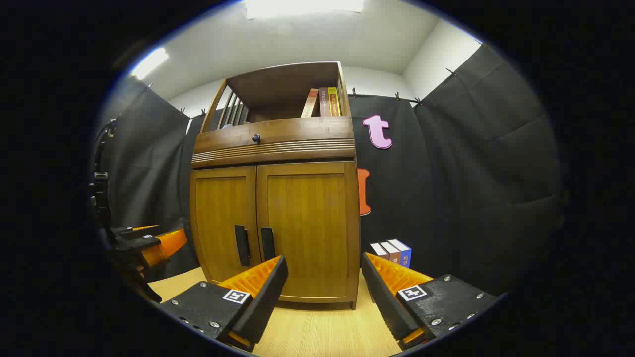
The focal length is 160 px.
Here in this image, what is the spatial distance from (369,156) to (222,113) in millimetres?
879

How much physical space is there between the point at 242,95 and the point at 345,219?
3.045 ft

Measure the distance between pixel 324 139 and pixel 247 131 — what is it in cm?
24.7

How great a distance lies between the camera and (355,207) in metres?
0.402

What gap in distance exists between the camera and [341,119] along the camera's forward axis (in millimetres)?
445

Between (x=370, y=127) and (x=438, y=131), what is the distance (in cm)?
54.7

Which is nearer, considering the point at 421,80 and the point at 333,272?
the point at 333,272

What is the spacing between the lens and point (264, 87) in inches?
27.17

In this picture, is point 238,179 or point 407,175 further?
point 407,175

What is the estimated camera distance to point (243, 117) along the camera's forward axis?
0.859 m

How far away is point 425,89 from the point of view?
1.217 m

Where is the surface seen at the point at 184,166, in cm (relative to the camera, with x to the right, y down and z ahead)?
(-114.0, -15.5, 98.4)

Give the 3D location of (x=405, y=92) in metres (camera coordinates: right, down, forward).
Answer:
(1.113, -1.304, 1.505)

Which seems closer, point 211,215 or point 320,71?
point 211,215

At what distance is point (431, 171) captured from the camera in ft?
3.017

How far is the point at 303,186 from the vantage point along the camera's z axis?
0.419m

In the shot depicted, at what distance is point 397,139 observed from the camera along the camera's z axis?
3.150 feet
